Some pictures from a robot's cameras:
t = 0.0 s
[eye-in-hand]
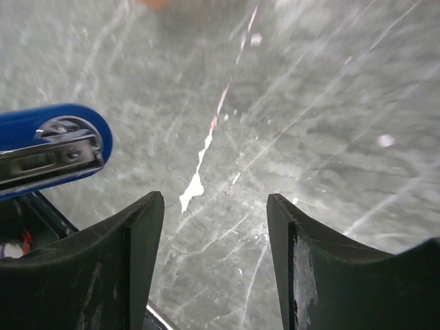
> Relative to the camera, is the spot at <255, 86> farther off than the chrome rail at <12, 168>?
yes
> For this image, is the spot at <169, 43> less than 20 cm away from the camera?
no
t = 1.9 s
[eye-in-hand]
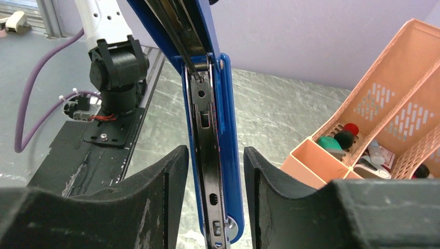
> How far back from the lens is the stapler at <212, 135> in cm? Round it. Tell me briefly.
About 13 cm.
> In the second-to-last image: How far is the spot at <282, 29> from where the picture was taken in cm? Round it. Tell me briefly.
20 cm or so.
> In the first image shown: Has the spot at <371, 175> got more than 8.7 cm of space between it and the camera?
yes
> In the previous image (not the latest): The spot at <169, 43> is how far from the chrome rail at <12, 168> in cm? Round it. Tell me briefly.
18 cm or so.
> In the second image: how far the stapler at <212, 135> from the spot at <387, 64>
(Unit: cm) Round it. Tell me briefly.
Roughly 51 cm.
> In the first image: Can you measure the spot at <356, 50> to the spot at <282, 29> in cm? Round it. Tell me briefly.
approx 5 cm
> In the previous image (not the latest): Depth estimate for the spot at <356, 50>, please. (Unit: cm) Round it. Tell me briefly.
Roughly 18 cm.
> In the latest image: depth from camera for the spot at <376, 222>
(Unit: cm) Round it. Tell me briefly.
It's about 3 cm away.
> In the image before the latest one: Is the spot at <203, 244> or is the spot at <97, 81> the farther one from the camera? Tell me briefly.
The spot at <97, 81> is the farther one.
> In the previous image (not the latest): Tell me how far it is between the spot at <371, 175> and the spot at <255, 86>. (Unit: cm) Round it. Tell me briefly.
Somewhere around 10 cm.
